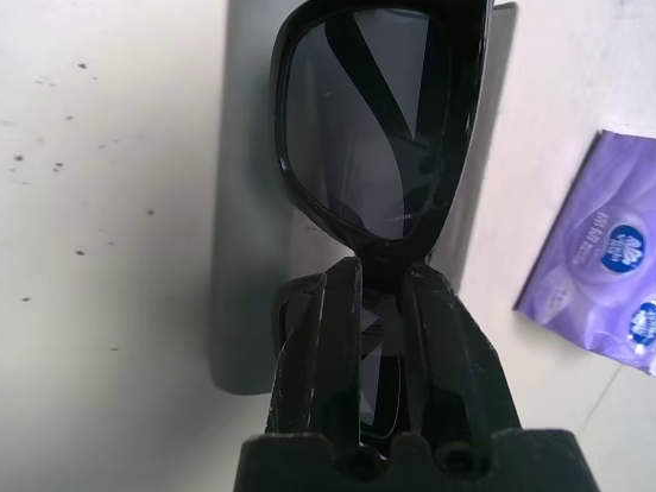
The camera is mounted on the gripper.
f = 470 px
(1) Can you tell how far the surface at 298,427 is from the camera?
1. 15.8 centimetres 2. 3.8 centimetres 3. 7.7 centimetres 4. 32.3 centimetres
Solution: 3.
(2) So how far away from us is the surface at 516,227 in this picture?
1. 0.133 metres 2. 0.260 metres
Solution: 2.
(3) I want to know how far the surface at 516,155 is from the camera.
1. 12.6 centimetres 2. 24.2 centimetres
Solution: 2.
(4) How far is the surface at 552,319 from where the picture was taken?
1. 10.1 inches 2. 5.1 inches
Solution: 1.
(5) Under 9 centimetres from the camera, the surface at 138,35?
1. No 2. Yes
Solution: 1.
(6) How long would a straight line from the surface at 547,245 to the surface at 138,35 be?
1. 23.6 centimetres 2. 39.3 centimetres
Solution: 1.
